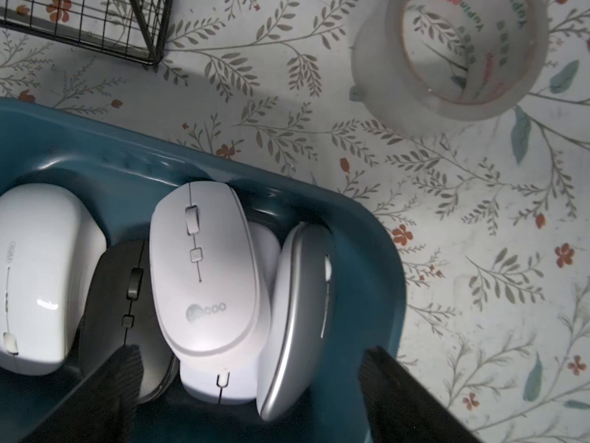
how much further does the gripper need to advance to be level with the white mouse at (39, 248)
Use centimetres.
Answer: approximately 7 centimetres
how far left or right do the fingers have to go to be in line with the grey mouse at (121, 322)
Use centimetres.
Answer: left: 8 centimetres
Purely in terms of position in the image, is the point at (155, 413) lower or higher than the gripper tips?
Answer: lower
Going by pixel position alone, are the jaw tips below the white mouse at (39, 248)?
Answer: yes
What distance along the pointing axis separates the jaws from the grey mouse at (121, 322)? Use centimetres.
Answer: approximately 5 centimetres
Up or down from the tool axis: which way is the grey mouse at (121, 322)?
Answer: down
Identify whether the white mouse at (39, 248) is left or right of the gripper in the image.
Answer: left
